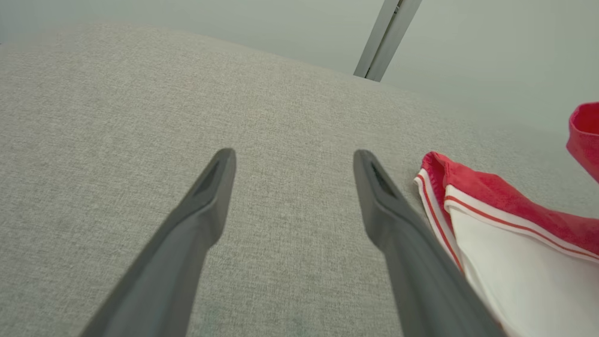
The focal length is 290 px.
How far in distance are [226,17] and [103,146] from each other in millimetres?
564

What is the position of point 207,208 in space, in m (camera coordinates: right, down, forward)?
(-0.024, 0.010, 0.076)

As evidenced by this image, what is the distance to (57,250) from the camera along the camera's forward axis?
0.512 ft

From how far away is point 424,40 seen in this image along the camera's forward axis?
679mm

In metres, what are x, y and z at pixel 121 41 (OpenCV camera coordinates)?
(-0.216, -0.155, 0.328)

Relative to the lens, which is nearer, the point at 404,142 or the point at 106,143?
the point at 106,143

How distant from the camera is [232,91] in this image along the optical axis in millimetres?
299

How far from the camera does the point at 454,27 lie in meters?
0.656

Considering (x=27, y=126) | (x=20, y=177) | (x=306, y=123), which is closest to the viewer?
(x=20, y=177)

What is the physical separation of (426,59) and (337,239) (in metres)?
0.663

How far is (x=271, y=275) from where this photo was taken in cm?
18.0

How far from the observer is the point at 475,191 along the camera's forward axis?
248mm

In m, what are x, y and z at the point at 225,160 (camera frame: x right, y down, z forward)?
(-0.024, -0.003, 0.092)

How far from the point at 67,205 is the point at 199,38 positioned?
1.005 ft

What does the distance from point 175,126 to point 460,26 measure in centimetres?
69.8

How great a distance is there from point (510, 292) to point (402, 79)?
2.089ft

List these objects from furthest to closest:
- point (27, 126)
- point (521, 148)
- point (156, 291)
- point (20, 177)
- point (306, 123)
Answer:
point (521, 148)
point (306, 123)
point (27, 126)
point (20, 177)
point (156, 291)

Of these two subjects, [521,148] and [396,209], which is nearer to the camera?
[396,209]

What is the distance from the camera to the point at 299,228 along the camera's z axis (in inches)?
8.09

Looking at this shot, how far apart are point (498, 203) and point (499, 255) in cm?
4.3

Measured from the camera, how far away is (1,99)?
216 mm

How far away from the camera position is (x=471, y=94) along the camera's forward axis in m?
0.770

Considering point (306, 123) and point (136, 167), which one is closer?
point (136, 167)
